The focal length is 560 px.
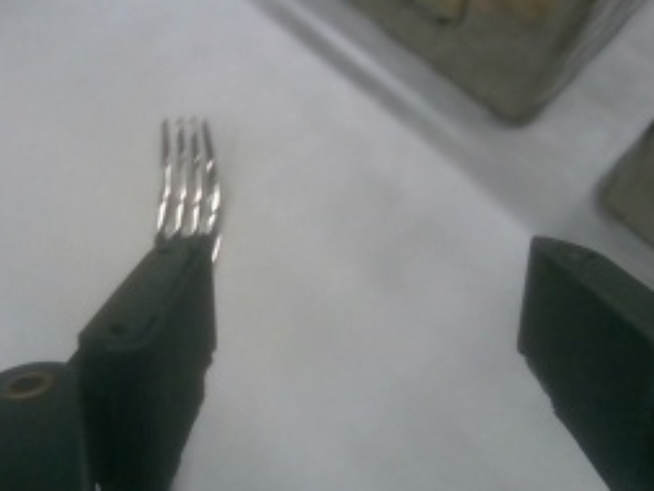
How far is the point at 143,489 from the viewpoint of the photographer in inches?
2.76

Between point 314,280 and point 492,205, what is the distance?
0.069 metres

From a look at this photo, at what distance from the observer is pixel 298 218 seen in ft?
0.675

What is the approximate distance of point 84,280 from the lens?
8.10 inches

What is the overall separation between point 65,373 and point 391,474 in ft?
0.450

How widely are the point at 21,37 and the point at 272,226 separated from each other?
0.144 meters

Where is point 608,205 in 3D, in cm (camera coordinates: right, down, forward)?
(9.6, -1.4, 19.3)

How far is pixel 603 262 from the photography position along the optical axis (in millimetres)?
88

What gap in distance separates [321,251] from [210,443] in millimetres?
75

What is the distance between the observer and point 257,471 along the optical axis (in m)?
0.183

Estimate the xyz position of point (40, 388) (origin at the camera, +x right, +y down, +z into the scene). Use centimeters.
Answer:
(-3.3, 1.6, 6.4)

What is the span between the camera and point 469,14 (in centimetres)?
17.2

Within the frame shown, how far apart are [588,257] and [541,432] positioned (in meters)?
0.110

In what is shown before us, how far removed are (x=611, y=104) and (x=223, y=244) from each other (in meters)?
0.152

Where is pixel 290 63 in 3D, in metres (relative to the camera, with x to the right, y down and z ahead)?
(-0.015, -0.073, 0.224)

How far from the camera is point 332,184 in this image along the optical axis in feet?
0.683

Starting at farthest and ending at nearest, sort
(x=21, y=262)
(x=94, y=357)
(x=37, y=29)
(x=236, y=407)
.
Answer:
(x=37, y=29)
(x=21, y=262)
(x=236, y=407)
(x=94, y=357)

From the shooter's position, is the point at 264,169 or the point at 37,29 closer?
the point at 264,169

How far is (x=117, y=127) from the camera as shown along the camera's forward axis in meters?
0.222

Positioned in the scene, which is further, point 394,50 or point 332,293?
point 394,50

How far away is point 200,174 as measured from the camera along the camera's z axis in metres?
0.214

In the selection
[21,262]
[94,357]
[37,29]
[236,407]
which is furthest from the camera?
[37,29]
